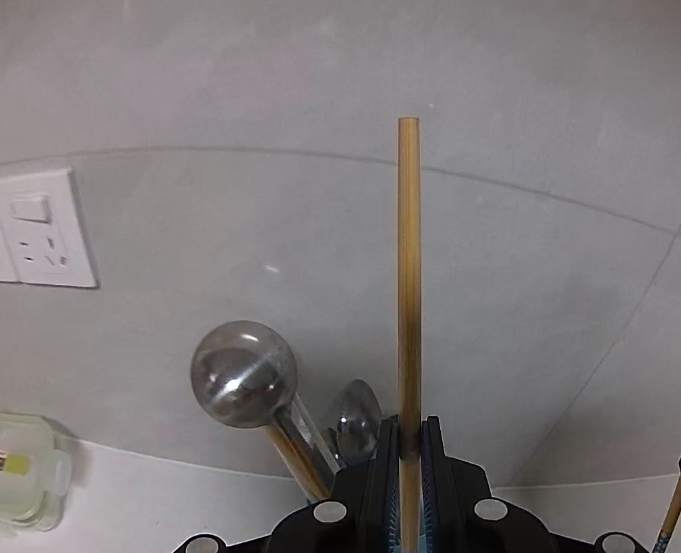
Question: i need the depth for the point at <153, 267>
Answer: ~9.8 inches

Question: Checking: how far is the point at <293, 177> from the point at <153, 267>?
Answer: ~4.5 inches

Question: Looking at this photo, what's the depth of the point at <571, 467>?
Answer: ~14.5 inches

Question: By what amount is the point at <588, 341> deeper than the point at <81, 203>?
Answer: ~1.5 inches

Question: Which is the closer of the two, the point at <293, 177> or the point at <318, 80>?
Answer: The point at <318, 80>

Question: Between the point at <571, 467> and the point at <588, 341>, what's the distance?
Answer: ~8.3 inches

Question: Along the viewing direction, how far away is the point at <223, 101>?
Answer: ~7.4 inches

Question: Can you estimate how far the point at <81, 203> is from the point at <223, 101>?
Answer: ~4.6 inches

